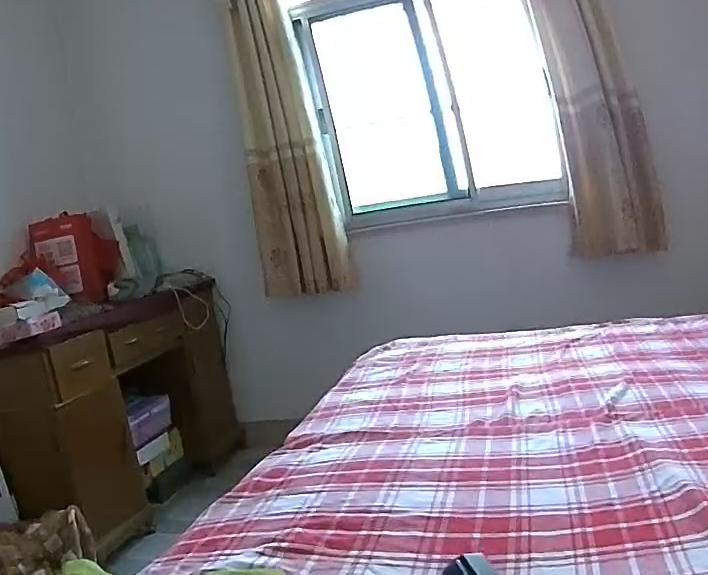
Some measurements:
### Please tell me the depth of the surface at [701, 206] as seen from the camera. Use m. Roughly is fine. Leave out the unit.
2.1

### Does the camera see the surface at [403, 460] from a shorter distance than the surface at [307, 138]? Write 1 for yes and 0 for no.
1

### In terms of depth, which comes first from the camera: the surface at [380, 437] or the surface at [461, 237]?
surface at [380, 437]

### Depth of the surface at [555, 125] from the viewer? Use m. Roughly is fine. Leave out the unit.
2.3

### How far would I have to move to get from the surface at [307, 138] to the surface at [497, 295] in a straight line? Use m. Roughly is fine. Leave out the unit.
1.0

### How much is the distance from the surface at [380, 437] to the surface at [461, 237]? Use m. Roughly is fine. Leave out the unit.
1.6

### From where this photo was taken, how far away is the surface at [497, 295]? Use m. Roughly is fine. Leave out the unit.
2.4

